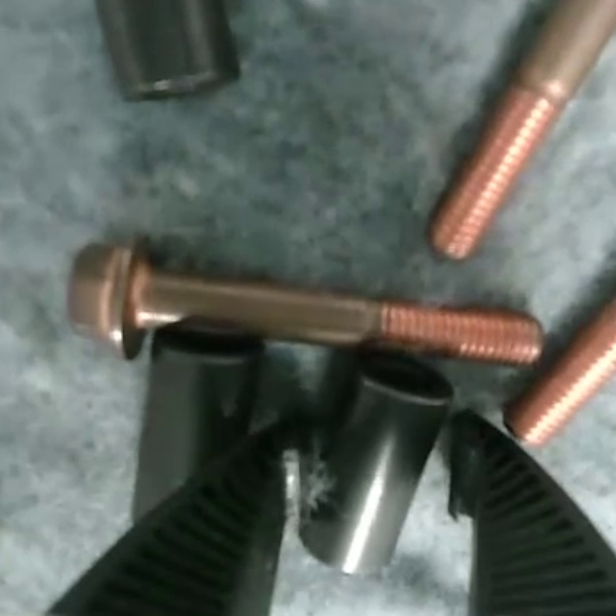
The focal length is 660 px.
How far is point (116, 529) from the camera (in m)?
0.119
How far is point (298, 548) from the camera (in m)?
0.125
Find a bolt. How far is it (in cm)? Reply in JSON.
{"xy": [305, 311], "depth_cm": 10.2}
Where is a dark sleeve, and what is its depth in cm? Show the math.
Location: (375, 472)
Edges: (323, 563), (406, 356)
Apparent size = sqrt((406 - 323)**2 + (563 - 356)**2) = 223 px
Physical size ~ 3.7 cm
Distance from the camera = focal length * physical size / apparent size = 660 * 3.7 / 223 = 11.0 cm
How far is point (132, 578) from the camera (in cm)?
8.3
